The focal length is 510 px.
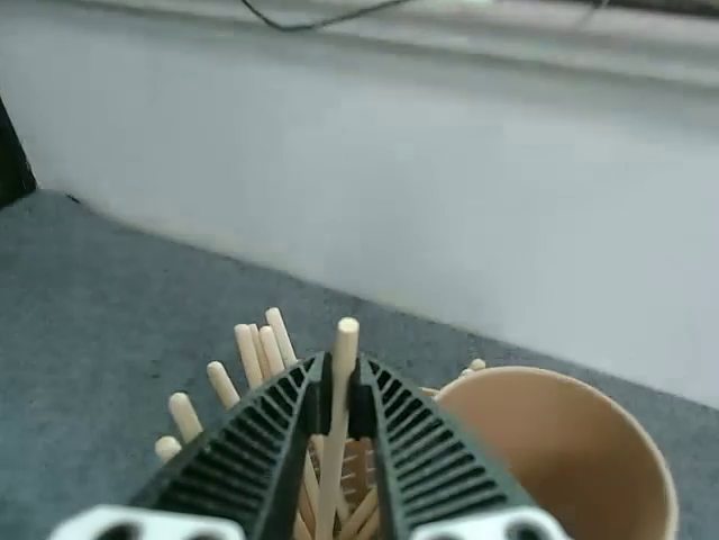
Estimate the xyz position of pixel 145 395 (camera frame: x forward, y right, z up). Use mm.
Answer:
(394, -176, -97)

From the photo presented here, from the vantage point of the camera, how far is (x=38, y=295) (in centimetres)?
48.2

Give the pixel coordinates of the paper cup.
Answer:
(567, 444)

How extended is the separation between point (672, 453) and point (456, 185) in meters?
0.247

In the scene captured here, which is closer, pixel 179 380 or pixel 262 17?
pixel 262 17

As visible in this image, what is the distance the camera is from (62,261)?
523mm

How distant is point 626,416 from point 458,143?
0.243 meters

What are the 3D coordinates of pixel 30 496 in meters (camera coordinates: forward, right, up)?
(0.327, -0.222, -0.147)

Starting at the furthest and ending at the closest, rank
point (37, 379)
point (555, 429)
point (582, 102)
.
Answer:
point (37, 379) > point (582, 102) > point (555, 429)

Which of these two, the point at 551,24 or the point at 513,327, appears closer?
the point at 551,24

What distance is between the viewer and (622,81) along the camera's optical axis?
29.2 centimetres

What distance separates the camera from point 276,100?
1.346ft

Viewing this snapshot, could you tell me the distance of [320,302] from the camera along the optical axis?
0.483 m

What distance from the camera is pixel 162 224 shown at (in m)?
0.569

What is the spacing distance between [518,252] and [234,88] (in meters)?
0.268

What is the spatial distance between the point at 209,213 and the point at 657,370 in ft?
1.423

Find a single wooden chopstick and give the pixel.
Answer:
[346,333]

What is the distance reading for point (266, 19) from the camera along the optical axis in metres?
0.323

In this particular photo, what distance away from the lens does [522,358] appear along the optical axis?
0.433m
